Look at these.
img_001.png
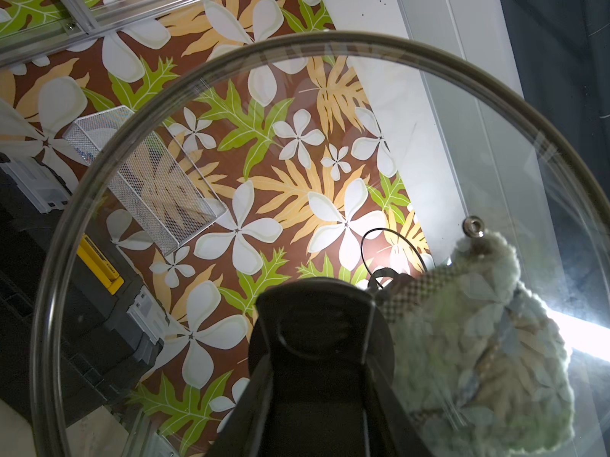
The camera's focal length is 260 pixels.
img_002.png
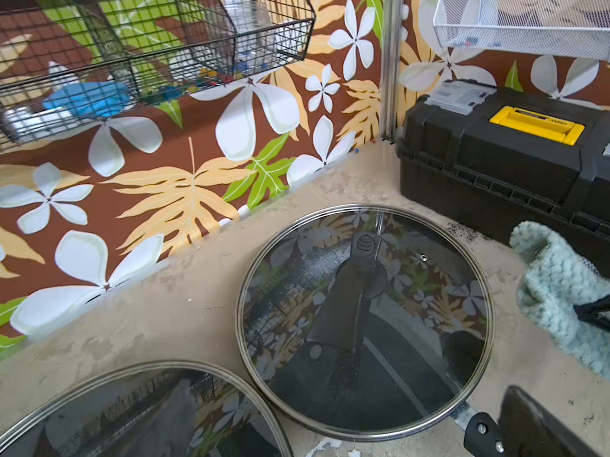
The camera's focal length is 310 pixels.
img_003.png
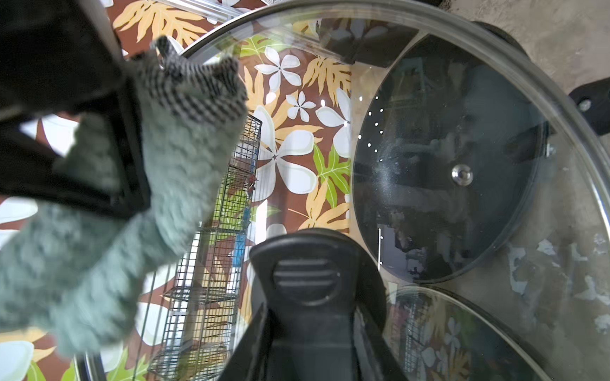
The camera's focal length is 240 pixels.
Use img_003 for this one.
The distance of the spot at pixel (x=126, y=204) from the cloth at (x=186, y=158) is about 1.9 inches.
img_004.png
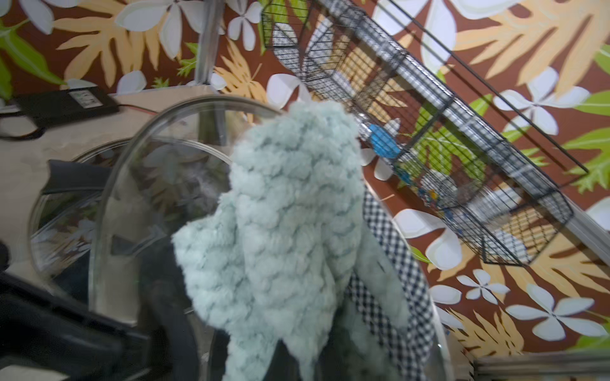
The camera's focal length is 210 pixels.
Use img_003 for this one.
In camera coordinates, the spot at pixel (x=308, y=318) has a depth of 3.3 inches.
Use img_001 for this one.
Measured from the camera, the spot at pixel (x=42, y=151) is 22.5 inches away.
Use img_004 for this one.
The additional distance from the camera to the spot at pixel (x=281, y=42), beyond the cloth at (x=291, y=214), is 19.2 inches.
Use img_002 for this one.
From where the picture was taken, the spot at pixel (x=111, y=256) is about 22.6 inches away.
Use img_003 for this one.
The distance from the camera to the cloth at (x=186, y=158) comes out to 3.4 inches.
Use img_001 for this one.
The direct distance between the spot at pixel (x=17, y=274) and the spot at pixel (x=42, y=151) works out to 12.1 inches.
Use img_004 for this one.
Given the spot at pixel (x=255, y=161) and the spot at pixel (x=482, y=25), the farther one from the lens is the spot at pixel (x=482, y=25).
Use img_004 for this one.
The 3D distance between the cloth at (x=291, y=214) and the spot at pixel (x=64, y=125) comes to 24.1 inches.
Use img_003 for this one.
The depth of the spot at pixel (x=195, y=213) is 4.0 inches.
